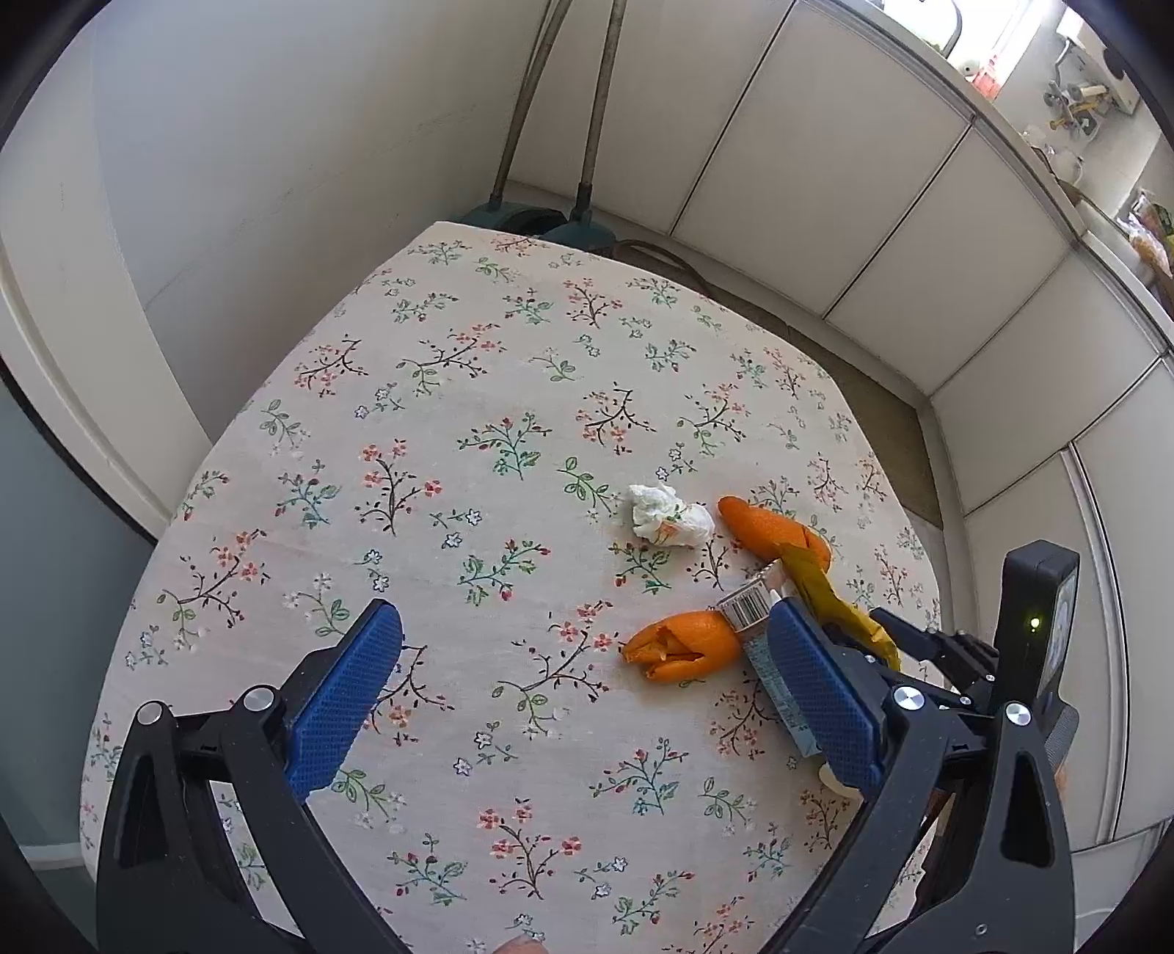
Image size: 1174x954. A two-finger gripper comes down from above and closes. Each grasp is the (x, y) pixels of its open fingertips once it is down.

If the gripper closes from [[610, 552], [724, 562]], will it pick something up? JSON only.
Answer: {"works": false, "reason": "slips"}

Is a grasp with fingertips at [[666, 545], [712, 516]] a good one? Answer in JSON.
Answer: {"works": false, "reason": "finger_hits_object"}

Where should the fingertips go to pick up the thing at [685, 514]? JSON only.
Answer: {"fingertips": [[610, 509], [721, 526]]}

